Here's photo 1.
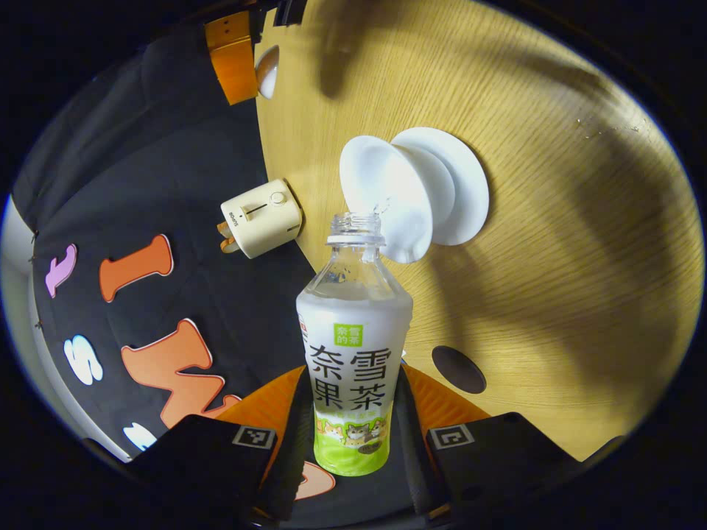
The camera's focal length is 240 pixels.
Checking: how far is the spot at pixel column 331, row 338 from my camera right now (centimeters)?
10.4 cm
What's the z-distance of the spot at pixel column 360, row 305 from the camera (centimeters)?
10.3 cm
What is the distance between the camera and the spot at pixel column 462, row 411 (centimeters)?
8.2 cm
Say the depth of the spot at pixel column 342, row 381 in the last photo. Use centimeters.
10.6 cm
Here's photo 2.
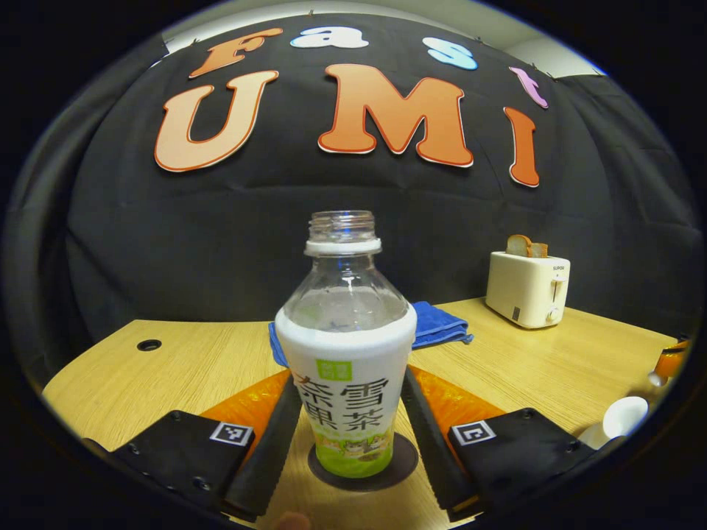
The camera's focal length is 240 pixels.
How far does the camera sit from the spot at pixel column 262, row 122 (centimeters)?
40.4 cm
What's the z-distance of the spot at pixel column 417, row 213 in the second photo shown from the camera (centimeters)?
54.3 cm
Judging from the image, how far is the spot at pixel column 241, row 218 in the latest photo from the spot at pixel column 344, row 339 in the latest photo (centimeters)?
46.9 cm
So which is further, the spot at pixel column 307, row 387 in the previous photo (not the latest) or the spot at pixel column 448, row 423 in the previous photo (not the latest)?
the spot at pixel column 307, row 387 in the previous photo (not the latest)
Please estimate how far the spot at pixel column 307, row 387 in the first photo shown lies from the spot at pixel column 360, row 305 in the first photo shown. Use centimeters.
6.9 cm
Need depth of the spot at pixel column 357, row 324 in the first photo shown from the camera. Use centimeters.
10.1 cm
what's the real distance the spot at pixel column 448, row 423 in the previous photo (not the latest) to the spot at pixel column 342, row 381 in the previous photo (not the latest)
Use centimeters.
5.9 cm
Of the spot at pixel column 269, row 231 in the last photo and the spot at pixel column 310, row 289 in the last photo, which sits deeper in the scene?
the spot at pixel column 269, row 231 in the last photo
